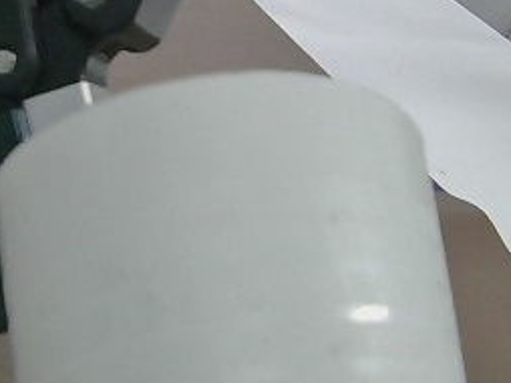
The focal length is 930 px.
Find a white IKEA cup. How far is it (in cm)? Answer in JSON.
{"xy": [238, 355], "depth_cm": 11.1}
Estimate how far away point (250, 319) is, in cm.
11.1
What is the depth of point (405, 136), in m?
0.134
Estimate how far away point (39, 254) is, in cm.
12.4
